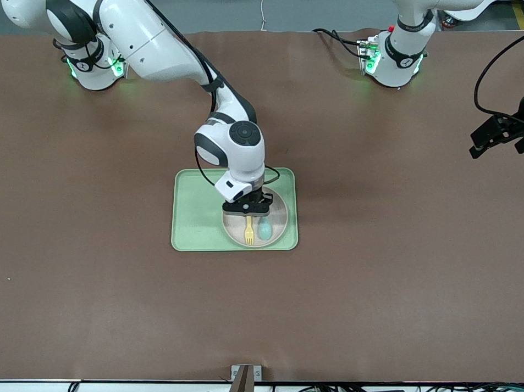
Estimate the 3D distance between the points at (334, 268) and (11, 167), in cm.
109.0
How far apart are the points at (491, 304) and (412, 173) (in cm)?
43.5
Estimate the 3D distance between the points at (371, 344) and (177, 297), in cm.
55.5
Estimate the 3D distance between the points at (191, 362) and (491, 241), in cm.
94.1
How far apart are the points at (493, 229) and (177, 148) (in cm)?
101.9
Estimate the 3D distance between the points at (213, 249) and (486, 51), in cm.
123.4
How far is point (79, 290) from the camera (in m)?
1.056
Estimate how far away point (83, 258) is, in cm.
109.1
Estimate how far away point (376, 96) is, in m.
1.272
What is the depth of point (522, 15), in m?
2.466
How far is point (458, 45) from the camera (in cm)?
134.9
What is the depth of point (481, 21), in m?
2.435
